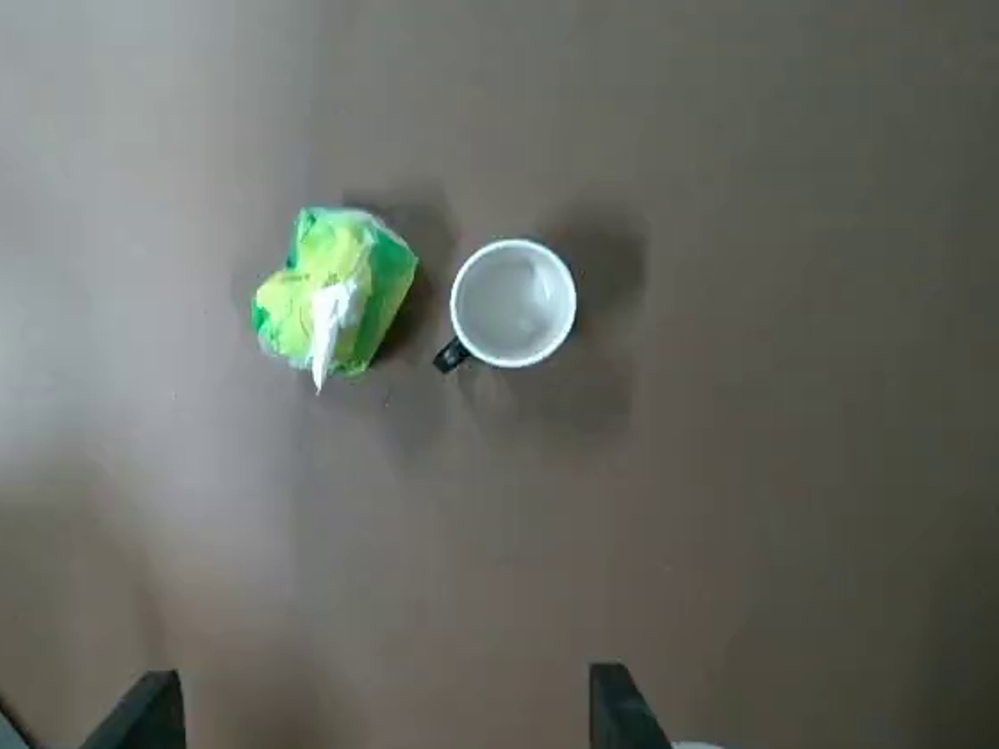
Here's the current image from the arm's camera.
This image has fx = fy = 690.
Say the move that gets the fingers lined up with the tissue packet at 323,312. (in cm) Needs 7.4 centimeters to the left and 10.1 centimeters up to point at the tissue packet at 323,312.
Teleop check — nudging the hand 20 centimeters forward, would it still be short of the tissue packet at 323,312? yep
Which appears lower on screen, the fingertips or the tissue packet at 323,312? In the image, the fingertips appear lower than the tissue packet at 323,312.
